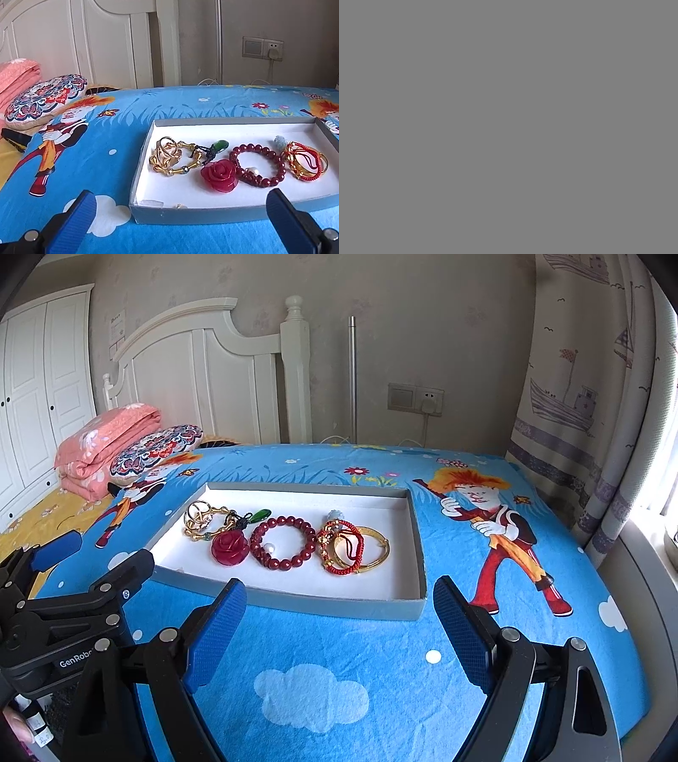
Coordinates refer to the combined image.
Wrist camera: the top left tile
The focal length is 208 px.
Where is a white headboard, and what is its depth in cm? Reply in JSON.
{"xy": [75, 34], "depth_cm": 84.5}
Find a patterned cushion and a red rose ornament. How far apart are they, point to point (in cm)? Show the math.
Patterned cushion: at (48, 96), depth ≈ 60.8 cm
Red rose ornament: at (219, 176), depth ≈ 23.3 cm
Gap in the image plane ≈ 53.9 cm
Depth gap = 60.8 − 23.3 = 37.5 cm
Straight-line distance = √(gap in the image plane² + depth gap²) = √(53.9² + 37.5²) = 65.7 cm
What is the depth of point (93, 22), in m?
0.80
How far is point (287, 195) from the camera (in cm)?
22.2
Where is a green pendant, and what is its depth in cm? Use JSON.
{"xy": [221, 145], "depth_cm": 30.6}
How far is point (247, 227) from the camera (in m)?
0.20
